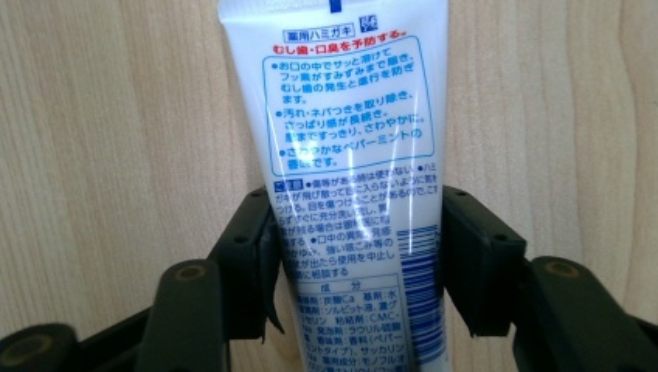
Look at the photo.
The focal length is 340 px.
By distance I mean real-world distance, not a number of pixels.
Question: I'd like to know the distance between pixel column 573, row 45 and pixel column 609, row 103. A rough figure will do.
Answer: 2 centimeters

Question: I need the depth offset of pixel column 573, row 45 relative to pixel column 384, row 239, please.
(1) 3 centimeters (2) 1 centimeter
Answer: 1

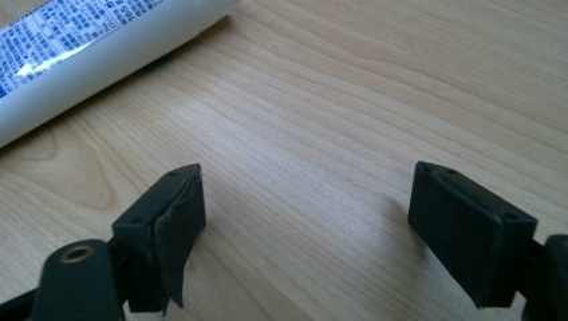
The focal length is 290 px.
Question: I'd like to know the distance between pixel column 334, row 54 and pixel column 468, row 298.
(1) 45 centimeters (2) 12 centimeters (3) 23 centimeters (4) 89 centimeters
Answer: 2

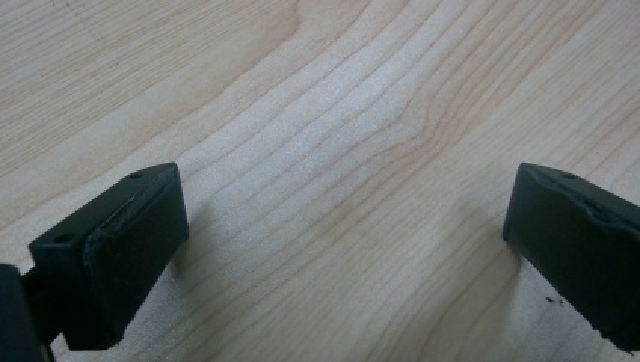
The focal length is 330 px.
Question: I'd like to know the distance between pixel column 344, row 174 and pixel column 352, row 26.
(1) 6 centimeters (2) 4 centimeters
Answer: 1

